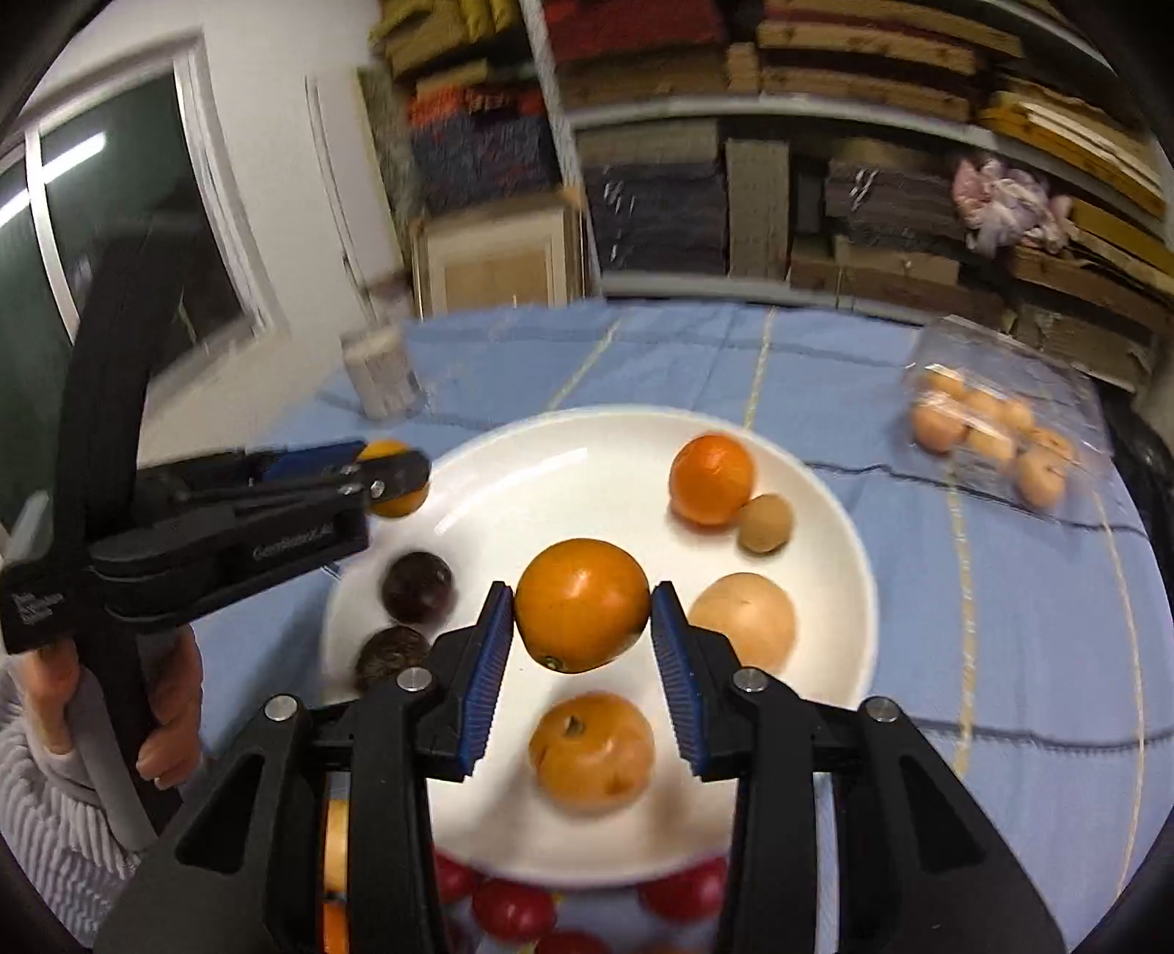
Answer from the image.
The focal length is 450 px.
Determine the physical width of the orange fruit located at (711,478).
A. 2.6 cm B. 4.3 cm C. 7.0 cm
B.
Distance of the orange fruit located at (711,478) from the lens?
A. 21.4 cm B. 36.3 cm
A.
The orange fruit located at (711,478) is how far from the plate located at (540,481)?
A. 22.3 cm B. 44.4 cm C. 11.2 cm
C.
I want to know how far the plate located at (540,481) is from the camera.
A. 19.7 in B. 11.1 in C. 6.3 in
B.
